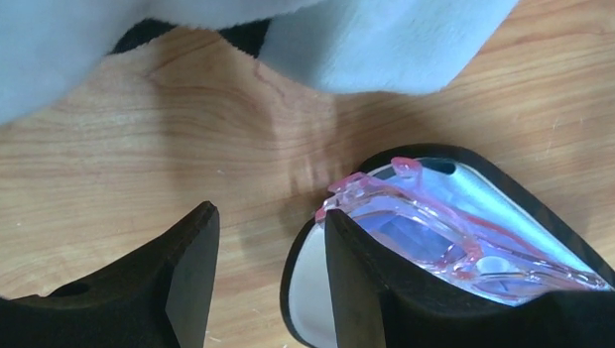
**How far from the camera would you say the spot at pixel (602, 87) is (millimeters)?**
206 mm

**The spot at pixel (426, 117) is how far from the camera (millimeters)?**
192 mm

**Is it the case that the spot at pixel (437, 98) is closer to the camera than the spot at pixel (237, 12)? Yes or no?**
no

**Is it the spot at pixel (489, 124) or the spot at pixel (400, 85) that's closer to the camera?**
the spot at pixel (400, 85)

**what is distance of the spot at pixel (378, 65) to the camera
Answer in millimeters.**
108 mm

**Distance between the spot at pixel (437, 98) and the spot at pixel (602, 87) please
Answer in millimeters.**
81 mm

